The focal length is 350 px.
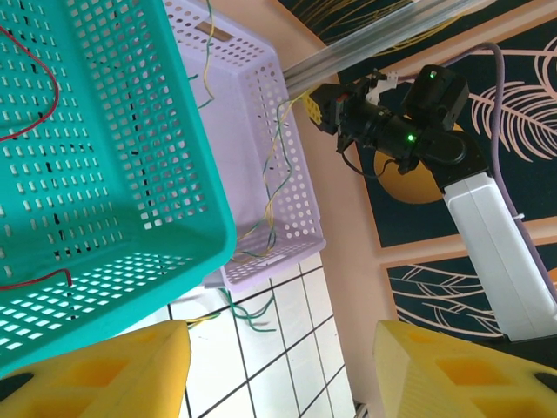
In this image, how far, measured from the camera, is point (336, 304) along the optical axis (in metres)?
0.75

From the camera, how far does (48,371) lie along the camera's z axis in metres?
0.07

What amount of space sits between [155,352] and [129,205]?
1.007 ft

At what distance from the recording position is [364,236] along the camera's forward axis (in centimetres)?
72.1

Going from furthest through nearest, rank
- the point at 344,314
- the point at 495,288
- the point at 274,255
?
the point at 344,314 → the point at 274,255 → the point at 495,288

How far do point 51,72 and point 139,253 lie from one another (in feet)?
0.62

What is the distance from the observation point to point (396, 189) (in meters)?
0.69

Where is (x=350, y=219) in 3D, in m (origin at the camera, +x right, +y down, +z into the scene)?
(0.156, 0.017, 0.733)

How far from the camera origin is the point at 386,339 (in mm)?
84

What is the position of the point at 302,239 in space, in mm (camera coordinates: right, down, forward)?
(41, 45, 554)

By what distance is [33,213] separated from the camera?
282 mm

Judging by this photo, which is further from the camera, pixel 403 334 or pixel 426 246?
pixel 426 246

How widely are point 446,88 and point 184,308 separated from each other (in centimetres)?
41.6

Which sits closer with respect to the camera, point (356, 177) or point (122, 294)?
point (122, 294)

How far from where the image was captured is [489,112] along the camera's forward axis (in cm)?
59.5

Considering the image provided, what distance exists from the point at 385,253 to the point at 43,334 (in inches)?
24.39

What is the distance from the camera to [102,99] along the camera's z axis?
34.4 cm

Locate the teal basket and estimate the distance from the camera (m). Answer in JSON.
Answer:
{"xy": [104, 175], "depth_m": 0.342}
